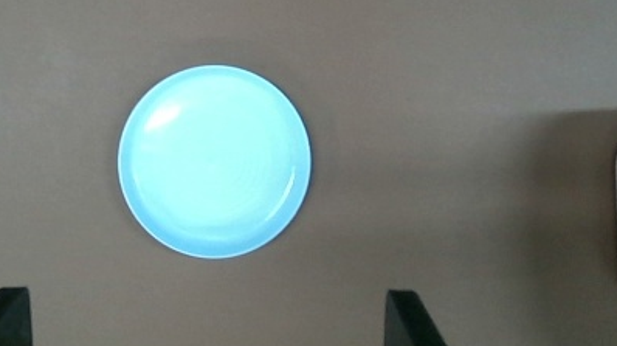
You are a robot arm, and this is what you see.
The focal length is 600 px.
<question>Estimate the blue plate at <214, 143>'s real width, not how big it looks in the image.</question>
<answer>18.7 centimetres</answer>
